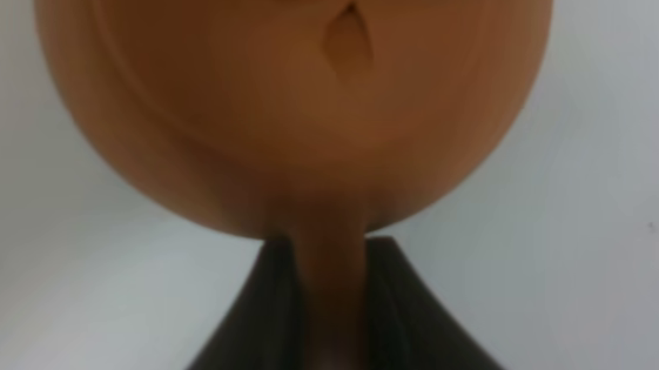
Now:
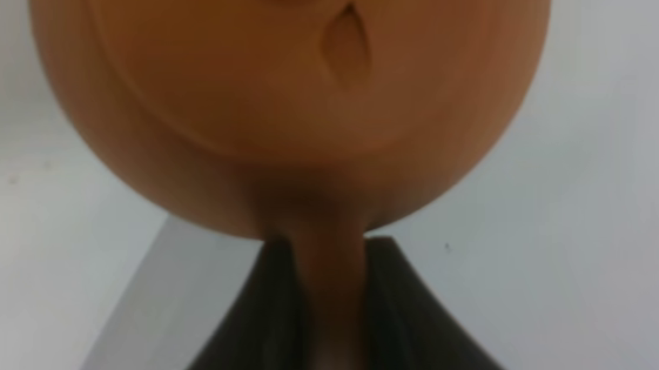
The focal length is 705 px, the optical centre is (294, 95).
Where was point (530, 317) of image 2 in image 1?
out of view
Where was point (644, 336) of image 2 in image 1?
out of view
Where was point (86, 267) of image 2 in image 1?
hidden
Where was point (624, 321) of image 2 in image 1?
out of view
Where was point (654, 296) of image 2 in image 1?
out of view
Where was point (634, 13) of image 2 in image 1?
out of view
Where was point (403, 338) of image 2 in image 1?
on the gripper
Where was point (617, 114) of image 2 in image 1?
out of view
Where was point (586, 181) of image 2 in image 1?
out of view
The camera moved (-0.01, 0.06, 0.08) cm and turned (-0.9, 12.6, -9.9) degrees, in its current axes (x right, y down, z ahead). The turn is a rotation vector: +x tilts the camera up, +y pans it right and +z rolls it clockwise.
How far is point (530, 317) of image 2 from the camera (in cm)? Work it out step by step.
Match in image 1: out of view, so can't triangulate
Depth by eye ≈ 33.9 cm
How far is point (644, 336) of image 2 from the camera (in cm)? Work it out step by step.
Match in image 1: out of view, so can't triangulate
Depth by eye ≈ 35.4 cm
